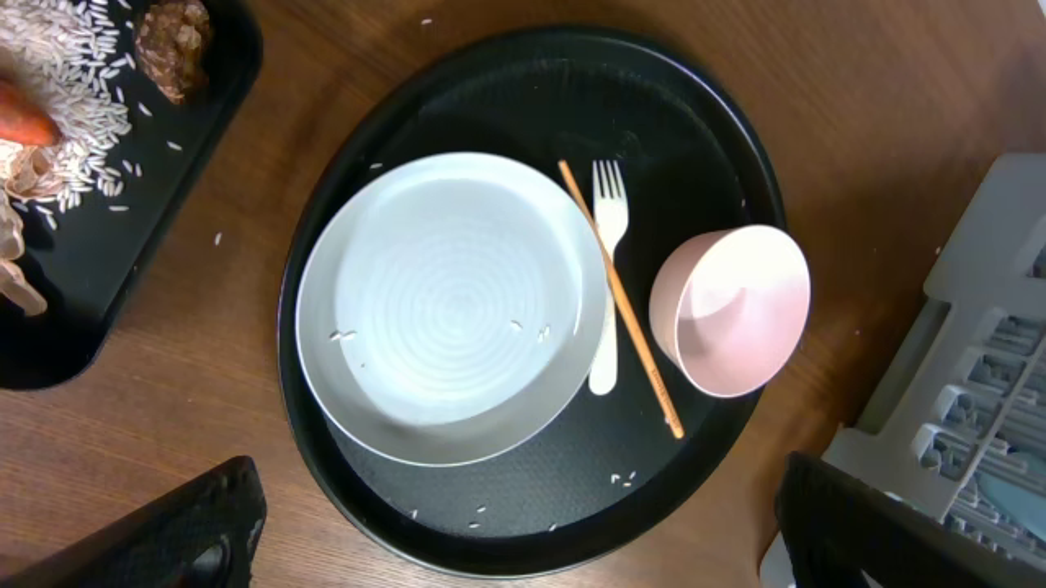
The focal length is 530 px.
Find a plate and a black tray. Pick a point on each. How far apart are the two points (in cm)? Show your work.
Plate: pixel (451, 301), depth ≈ 32.3 cm
Black tray: pixel (546, 95), depth ≈ 31.8 cm
Offset across the image ≈ 13.6 cm
Depth offset = 32.3 - 31.8 = 0.5 cm
Total distance = √(offset across the image² + depth offset²) = √(13.6² + 0.5²) = 13.6 cm
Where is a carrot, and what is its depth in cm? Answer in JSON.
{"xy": [26, 124], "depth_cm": 21.8}
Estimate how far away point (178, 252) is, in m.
0.261
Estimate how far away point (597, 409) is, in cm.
38.8
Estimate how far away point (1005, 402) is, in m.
0.437
